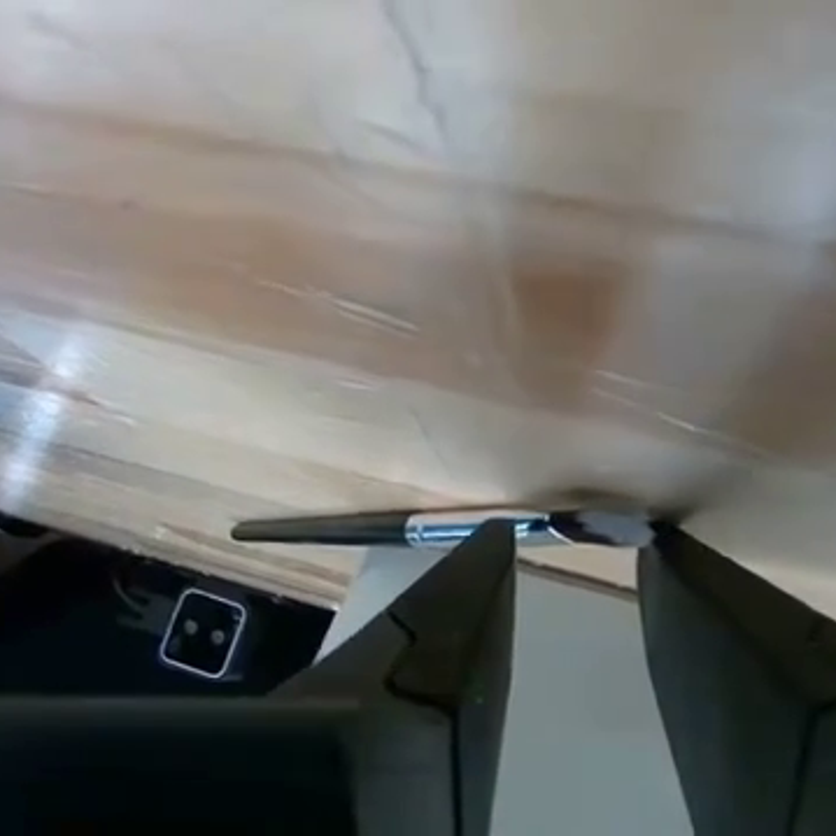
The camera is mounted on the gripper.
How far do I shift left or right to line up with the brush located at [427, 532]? 0.026m left.
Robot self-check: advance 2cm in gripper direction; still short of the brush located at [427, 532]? Yep.
